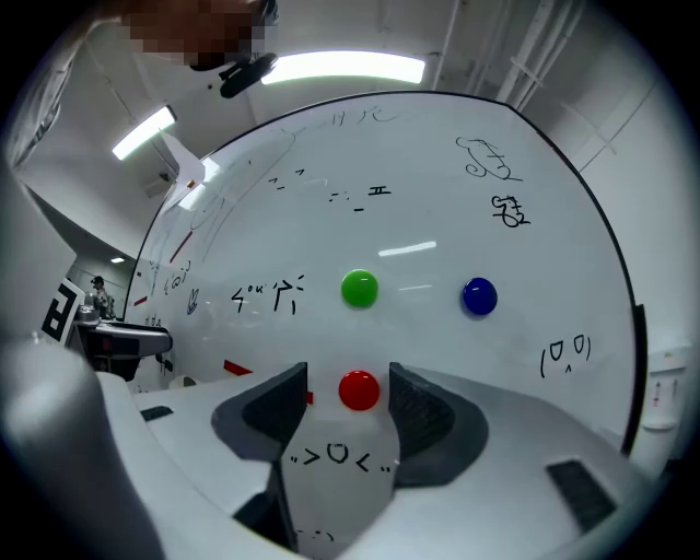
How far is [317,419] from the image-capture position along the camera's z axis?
0.11 m

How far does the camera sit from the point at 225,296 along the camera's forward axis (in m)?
0.16

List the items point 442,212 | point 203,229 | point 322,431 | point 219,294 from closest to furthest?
point 322,431 → point 442,212 → point 219,294 → point 203,229

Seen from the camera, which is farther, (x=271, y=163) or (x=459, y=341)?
(x=271, y=163)

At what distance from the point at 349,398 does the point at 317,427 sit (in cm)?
3.9

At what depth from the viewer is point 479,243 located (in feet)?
0.41

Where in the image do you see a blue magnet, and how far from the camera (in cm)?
(480, 295), 10.6 cm

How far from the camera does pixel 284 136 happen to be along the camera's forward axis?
26.5 cm

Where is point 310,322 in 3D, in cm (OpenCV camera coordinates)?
(-3.3, 3.5, 13.5)

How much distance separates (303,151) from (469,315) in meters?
0.31

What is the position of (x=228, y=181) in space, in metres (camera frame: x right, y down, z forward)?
(-0.243, -0.200, 0.256)

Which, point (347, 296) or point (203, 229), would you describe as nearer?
point (347, 296)

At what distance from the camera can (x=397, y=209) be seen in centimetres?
15.1

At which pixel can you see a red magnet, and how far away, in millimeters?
(359,388), 110 millimeters

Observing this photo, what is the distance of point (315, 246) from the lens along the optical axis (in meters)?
0.16

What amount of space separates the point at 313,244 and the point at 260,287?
69mm

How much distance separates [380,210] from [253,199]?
0.19 m

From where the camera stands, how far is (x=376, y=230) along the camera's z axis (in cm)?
14.9

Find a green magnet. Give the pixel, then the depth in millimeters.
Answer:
[359, 289], 128 millimeters

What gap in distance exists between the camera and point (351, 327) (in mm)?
127
